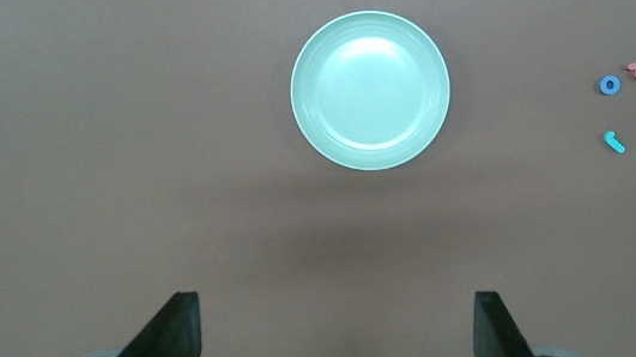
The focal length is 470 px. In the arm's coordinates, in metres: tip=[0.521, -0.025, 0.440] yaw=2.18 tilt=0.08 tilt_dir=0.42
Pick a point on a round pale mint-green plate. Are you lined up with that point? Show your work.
Round pale mint-green plate: at (370, 78)
Spot straight below the gripper: (365, 118)
Offset right in the image: about 0.008 m
Offset up in the image: about 0.052 m
Image right, in the arm's axes = (cos(yaw), sin(yaw)) = (cos(2.18), sin(2.18)) = (-0.572, 0.820)
Image up, in the arm's axes = (-sin(yaw), cos(yaw)) = (-0.820, -0.572)
Move = offset right * image right + offset up * image up = 0.008 * (-0.572, 0.820) + 0.052 * (-0.820, -0.572) = (-0.047, -0.023) m
Goal = tip + move = (0.521, -0.025) + (-0.047, -0.023) = (0.474, -0.048) m
Length of the move = sqrt((-0.047)^2 + (-0.023)^2) = 0.052 m
Lined up (within 0.02 m)? 0.052 >= 0.02, so no
